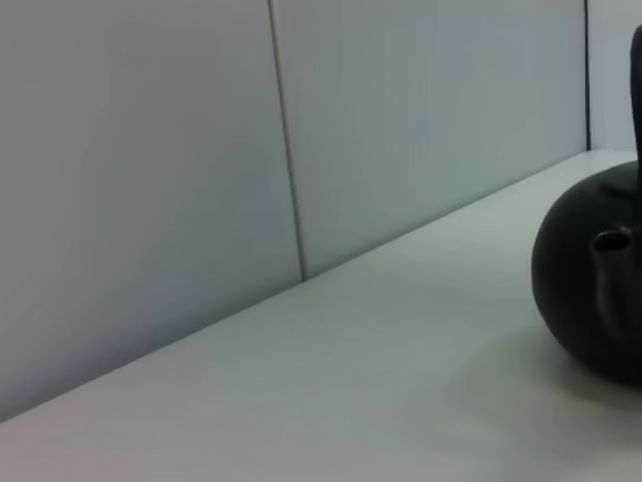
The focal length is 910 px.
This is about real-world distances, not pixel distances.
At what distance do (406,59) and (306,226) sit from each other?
0.486ft

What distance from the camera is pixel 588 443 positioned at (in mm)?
363

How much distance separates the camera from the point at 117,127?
48.2cm

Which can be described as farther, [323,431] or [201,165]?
[201,165]

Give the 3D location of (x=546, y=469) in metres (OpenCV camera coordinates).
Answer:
(0.087, 0.088, 0.349)

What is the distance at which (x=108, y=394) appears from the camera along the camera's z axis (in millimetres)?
465

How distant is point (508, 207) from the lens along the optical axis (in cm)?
71.2

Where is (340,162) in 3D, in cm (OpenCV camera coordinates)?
(1.3, -5.3, 61.3)

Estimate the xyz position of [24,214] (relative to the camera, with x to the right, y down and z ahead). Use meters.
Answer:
(-0.144, -0.013, 0.451)

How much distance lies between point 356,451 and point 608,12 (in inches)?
22.74

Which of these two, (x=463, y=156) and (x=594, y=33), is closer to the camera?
(x=463, y=156)

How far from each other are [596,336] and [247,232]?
0.242m

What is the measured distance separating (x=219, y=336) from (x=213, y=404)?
0.089 m

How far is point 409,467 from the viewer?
361mm

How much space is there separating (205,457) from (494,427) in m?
0.124

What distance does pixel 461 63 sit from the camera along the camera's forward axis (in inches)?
27.46

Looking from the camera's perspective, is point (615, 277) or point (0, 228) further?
point (0, 228)

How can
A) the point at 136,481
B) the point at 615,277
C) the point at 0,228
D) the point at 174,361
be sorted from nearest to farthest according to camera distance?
the point at 615,277
the point at 136,481
the point at 0,228
the point at 174,361

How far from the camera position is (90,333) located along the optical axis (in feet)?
1.599

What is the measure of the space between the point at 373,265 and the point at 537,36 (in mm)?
288

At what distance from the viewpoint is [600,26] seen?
823 millimetres

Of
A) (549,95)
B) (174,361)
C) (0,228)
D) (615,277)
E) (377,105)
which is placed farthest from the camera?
(549,95)

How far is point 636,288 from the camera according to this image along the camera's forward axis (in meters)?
0.348
